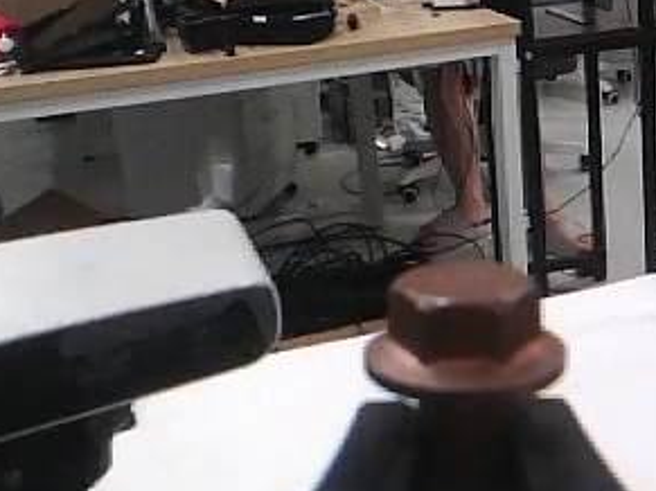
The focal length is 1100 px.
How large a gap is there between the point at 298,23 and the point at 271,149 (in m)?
1.672

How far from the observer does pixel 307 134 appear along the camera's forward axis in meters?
3.777

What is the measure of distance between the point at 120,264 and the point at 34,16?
1.815 metres

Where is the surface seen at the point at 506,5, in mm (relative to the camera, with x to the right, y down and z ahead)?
(336, -456, 2048)

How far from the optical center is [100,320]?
7.17 inches

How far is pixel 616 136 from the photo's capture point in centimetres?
315.3

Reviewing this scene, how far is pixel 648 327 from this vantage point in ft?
2.385

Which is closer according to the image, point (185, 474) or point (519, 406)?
point (519, 406)

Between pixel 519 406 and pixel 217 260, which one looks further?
pixel 217 260

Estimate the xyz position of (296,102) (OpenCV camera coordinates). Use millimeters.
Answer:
(-106, -479, 3694)

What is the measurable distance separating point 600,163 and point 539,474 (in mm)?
2581

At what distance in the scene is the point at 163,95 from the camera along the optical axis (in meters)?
1.740

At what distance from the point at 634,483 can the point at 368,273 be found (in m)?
1.674

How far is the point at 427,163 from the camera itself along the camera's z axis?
3.524 metres

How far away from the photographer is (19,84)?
1718mm

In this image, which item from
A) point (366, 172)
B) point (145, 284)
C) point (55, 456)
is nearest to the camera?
point (145, 284)

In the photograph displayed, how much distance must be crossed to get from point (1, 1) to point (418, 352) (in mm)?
1890

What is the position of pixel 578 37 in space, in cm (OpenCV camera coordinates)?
(48.3, -40.4, 208.1)

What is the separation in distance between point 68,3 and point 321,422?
1463mm

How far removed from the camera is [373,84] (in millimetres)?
3491

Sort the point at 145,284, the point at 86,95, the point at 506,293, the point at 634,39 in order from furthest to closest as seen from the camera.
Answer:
1. the point at 634,39
2. the point at 86,95
3. the point at 145,284
4. the point at 506,293

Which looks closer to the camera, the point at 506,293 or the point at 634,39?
the point at 506,293

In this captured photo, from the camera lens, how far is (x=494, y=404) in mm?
102
